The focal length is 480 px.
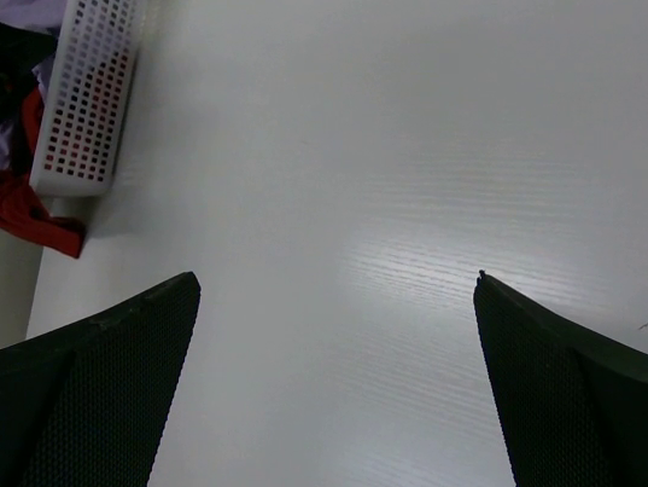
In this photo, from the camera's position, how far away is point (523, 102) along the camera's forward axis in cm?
31.5

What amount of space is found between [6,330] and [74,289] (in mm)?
196

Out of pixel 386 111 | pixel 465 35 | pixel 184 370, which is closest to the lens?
pixel 465 35

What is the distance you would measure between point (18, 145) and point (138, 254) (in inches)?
10.49

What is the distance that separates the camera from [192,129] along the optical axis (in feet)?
1.757

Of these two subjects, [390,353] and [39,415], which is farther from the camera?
[390,353]

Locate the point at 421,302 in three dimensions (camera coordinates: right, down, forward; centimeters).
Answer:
(7.2, 4.3, 34.5)

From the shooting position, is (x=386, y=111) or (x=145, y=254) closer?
(x=386, y=111)

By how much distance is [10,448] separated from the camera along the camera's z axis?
0.074 m

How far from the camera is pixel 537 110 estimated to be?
30.8 centimetres

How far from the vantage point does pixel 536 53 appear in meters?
0.313

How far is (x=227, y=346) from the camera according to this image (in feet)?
1.515

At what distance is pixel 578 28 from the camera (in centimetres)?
29.7

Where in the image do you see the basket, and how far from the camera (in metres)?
(83, 82), 0.549 metres

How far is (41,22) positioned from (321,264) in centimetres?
47.8

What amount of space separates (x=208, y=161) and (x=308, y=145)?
5.42 inches

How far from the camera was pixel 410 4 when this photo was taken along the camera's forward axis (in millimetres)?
379

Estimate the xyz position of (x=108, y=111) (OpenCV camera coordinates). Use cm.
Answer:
(-26.5, -16.2, 59.0)
